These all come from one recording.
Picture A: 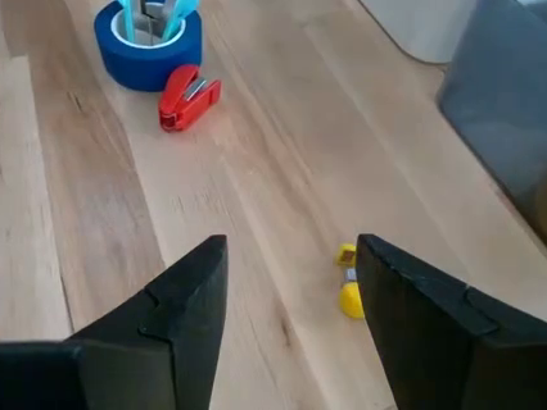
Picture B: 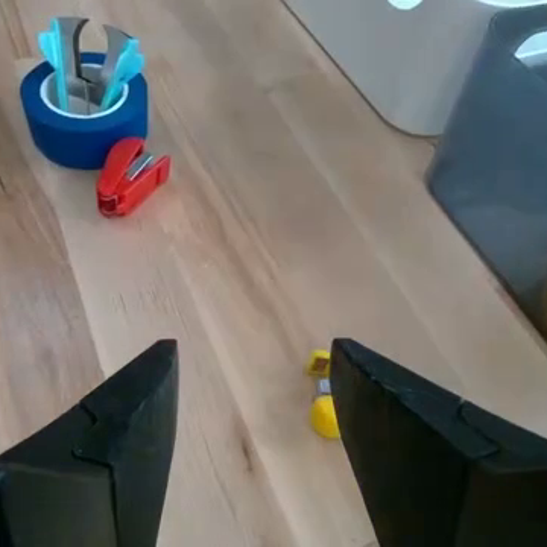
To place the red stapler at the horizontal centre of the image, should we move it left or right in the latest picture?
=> right
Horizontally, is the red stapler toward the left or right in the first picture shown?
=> left
